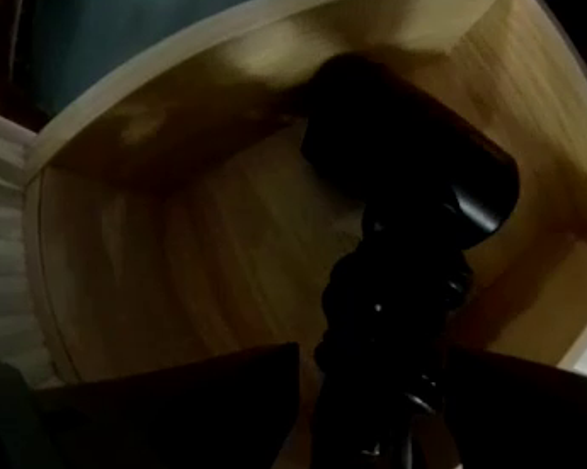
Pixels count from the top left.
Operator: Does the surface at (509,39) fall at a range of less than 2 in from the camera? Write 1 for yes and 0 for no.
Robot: 0
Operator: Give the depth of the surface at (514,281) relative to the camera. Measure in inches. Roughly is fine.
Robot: Around 6 in.
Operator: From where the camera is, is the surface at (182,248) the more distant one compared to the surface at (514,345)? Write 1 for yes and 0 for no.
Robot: 1
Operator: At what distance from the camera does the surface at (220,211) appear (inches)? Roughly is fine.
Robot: About 7 in from the camera.
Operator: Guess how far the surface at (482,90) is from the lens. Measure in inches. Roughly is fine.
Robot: It's roughly 6 in from the lens.
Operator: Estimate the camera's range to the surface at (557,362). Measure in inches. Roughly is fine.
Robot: Close to 3 in.
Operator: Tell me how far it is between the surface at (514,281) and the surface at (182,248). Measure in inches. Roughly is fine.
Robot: My estimate is 10 in.
